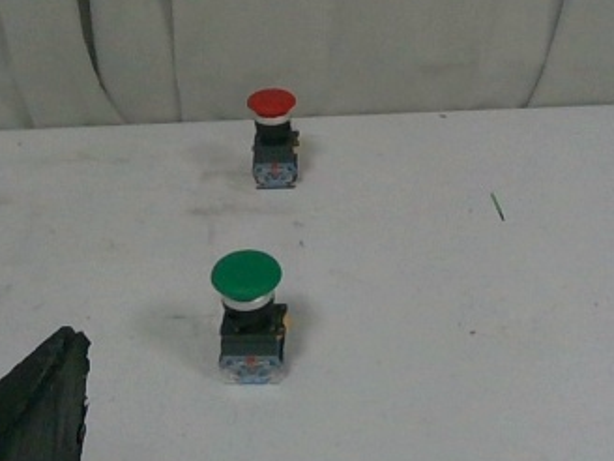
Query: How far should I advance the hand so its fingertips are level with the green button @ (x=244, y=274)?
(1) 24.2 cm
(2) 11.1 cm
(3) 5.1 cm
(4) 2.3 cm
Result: (1)
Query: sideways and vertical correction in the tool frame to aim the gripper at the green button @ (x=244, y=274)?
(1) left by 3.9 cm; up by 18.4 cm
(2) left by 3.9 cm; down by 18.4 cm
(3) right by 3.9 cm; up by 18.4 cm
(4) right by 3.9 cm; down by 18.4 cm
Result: (2)
